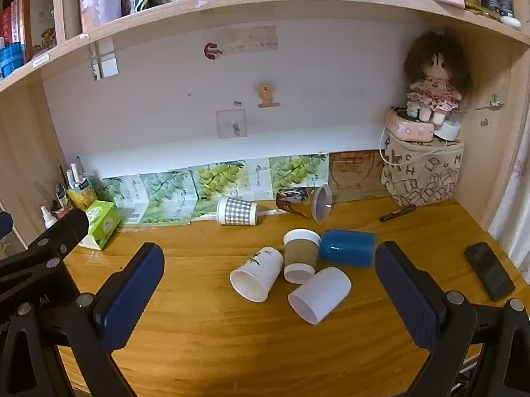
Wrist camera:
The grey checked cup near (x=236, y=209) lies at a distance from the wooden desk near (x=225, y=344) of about 30.2 centimetres.
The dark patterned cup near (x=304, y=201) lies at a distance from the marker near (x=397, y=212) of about 23.7 centimetres.
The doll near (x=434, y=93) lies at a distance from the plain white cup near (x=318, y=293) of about 50.2 centimetres.
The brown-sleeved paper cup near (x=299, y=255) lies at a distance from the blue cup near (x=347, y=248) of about 9.2 centimetres.
